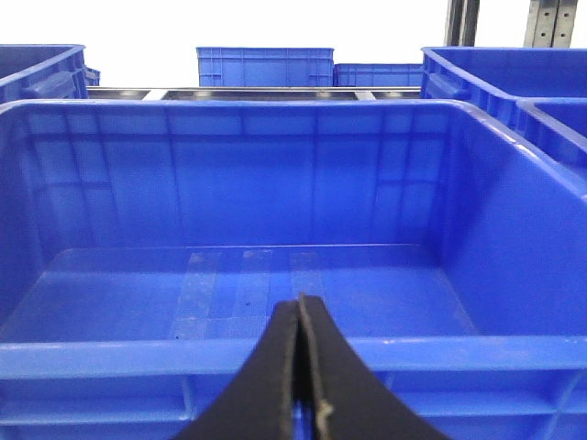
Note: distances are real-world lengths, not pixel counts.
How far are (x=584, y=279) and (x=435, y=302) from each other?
17.1 cm

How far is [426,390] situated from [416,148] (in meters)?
0.312

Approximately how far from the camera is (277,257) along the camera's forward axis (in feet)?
1.563

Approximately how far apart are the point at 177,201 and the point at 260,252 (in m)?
0.102

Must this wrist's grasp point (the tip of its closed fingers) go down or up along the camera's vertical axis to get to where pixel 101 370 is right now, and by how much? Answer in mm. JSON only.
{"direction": "down", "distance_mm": 23}

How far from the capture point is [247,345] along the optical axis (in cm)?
16.4

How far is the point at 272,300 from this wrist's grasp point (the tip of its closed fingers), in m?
0.304

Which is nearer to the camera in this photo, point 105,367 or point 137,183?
point 105,367

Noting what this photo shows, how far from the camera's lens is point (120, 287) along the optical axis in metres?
0.430

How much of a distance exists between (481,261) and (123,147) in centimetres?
33.9

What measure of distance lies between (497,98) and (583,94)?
0.383 m

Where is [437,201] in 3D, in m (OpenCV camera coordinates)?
(0.151, -0.009, 0.465)

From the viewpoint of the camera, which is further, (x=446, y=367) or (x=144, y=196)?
(x=144, y=196)

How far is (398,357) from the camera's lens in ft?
0.527

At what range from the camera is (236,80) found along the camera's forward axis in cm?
147.2

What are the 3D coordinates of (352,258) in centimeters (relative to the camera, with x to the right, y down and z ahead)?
(6.5, 5.2, 47.5)

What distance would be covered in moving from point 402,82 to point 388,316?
163.5cm

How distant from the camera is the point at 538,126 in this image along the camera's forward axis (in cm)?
38.7

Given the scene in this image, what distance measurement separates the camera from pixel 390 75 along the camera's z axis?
1.861 m

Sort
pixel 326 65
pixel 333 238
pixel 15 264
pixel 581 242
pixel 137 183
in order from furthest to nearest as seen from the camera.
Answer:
pixel 326 65 > pixel 333 238 > pixel 137 183 > pixel 15 264 > pixel 581 242

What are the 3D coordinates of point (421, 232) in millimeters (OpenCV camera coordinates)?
(142, 25, 492)

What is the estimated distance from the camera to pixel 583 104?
0.435 metres

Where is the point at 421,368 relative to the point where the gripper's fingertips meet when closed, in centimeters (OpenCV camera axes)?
(4.3, 2.4, 4.3)

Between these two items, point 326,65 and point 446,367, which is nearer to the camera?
point 446,367

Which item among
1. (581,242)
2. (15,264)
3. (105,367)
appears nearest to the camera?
(105,367)

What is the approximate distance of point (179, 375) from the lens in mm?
163

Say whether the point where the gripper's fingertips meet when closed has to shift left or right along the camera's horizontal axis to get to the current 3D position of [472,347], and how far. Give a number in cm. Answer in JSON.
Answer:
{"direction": "right", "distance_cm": 6.2}
